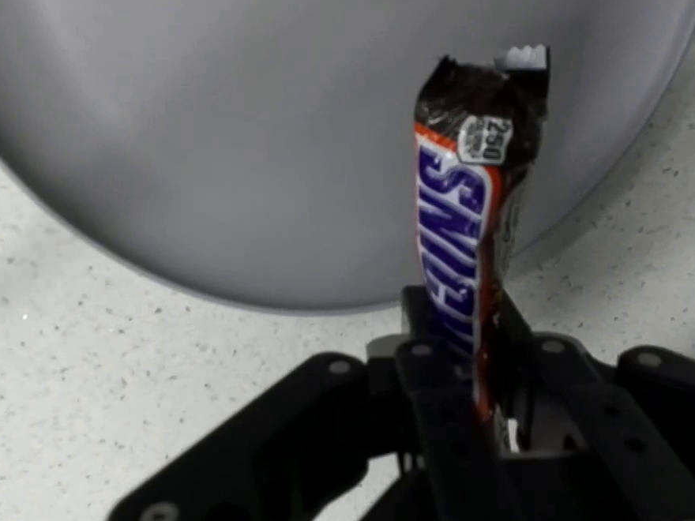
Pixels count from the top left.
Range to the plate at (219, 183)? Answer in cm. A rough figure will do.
Its depth is about 22 centimetres.
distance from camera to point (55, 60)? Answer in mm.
I'd say 192 millimetres.
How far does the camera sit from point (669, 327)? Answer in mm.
It's roughly 287 millimetres from the lens.
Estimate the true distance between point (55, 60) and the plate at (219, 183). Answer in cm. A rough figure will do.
~7 centimetres
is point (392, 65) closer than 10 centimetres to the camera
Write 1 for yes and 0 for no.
0
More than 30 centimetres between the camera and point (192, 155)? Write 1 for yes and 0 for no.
0
